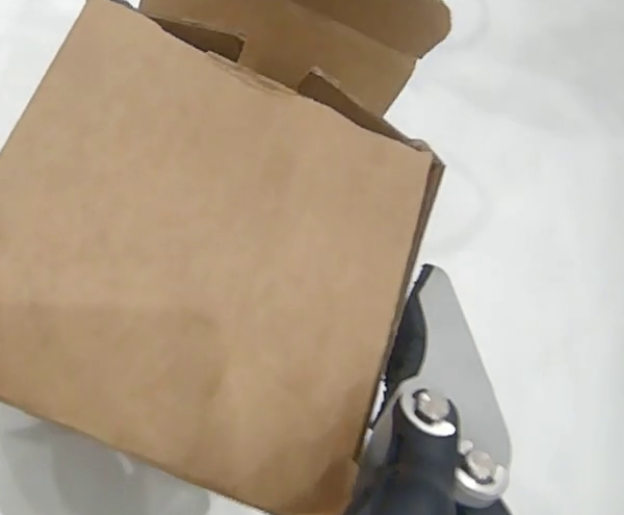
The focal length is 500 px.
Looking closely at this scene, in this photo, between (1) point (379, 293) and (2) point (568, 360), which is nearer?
(1) point (379, 293)

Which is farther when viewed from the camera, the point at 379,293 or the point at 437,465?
the point at 379,293

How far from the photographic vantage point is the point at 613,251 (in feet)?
0.905

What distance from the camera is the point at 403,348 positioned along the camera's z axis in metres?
0.113

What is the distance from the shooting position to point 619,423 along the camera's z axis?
237 mm

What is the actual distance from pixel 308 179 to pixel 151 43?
0.144 ft

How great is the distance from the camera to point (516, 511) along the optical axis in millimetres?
201

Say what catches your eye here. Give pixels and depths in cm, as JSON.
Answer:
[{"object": "brown cardboard carton", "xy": [171, 249], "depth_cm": 9.0}]

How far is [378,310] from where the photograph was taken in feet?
0.344

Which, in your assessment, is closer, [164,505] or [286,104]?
[286,104]

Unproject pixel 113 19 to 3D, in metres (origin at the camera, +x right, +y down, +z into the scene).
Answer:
(-0.040, -0.051, 0.097)

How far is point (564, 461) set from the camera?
0.218 m

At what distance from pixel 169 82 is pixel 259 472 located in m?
0.077

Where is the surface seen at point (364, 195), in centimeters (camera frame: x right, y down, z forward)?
(1.0, -1.3, 11.0)

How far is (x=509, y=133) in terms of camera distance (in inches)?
10.89

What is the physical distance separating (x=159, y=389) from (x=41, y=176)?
45mm

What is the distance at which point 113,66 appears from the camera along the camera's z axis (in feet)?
0.311
